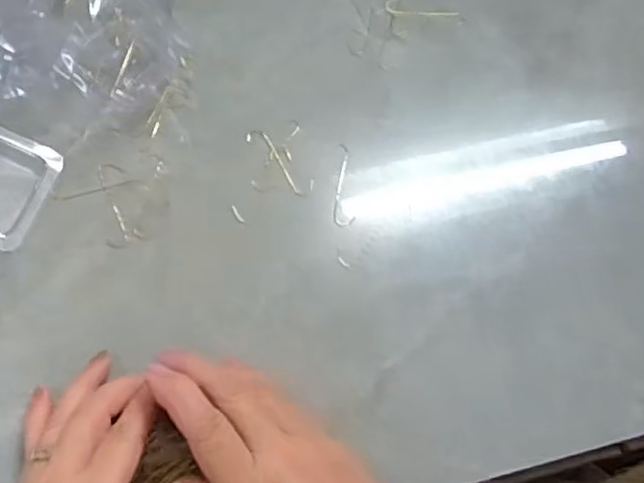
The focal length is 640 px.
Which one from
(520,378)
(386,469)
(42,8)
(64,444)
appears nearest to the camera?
(64,444)

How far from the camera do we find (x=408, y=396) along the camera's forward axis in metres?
0.390

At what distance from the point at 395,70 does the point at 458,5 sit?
4.10 inches

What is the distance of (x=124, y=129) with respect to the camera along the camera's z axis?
0.445 m

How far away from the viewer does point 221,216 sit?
16.65 inches

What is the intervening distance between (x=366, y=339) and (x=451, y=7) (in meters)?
0.304

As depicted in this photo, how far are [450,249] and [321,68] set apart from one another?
168 millimetres

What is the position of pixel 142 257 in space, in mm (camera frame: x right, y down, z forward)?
(-116, 8, 407)

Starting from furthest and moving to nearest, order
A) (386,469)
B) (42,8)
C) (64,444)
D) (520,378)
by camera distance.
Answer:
(42,8), (520,378), (386,469), (64,444)

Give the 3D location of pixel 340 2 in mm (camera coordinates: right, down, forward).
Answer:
(15, -205, 528)

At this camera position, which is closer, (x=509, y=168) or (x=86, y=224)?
(x=86, y=224)

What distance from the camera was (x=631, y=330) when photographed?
0.427 metres

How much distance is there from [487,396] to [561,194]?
0.148m

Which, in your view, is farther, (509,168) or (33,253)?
(509,168)

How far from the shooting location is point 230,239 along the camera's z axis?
16.38 inches

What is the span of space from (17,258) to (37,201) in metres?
0.038

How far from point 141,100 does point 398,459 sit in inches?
11.29

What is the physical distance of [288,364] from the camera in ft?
1.265

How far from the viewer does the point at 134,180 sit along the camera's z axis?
42.9 cm

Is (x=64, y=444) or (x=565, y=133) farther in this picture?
(x=565, y=133)

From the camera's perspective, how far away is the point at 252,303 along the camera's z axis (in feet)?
1.310

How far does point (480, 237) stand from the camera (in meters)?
0.439

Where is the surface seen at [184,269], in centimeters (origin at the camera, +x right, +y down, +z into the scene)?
(-8.8, 1.6, 40.5)
